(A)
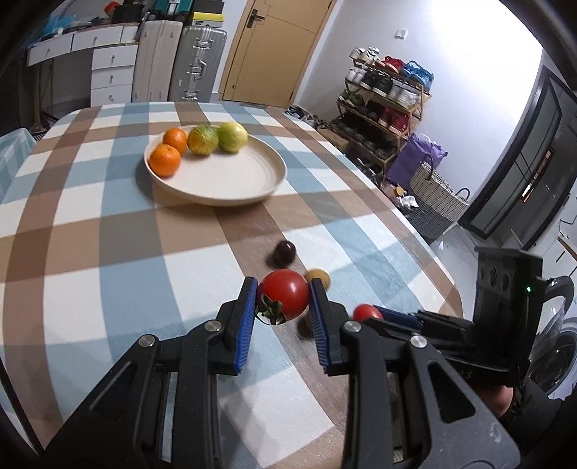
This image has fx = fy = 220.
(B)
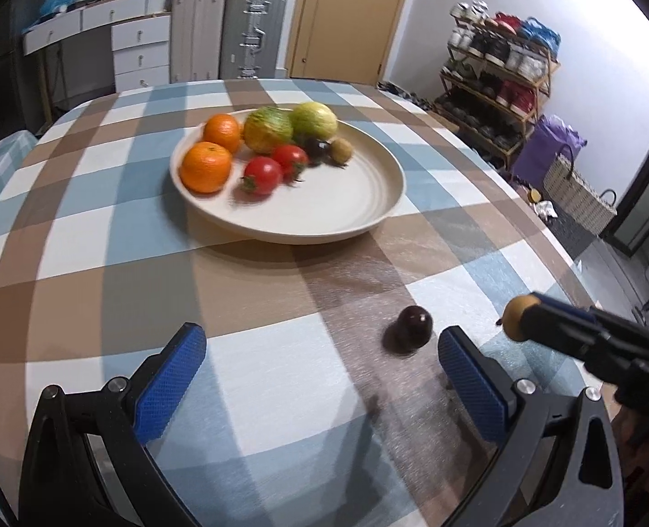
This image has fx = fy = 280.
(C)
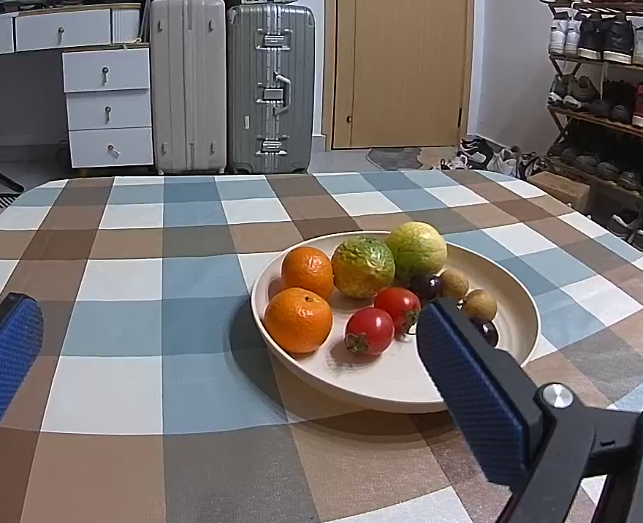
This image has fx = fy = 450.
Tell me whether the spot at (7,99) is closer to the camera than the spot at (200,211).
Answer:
nope
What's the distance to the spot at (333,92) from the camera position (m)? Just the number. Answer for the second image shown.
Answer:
0.438
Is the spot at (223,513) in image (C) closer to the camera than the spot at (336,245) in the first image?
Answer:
yep
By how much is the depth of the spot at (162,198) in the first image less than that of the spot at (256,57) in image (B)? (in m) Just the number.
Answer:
1.028
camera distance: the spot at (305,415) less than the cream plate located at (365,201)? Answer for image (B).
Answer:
yep
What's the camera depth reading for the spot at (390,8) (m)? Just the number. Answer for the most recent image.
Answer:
2.128
